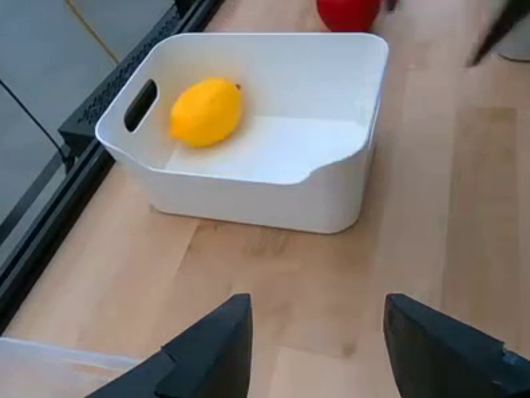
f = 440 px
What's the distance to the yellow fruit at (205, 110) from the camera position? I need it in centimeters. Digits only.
36.1
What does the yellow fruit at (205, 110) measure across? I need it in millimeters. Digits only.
64
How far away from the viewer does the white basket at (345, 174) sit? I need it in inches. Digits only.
10.7
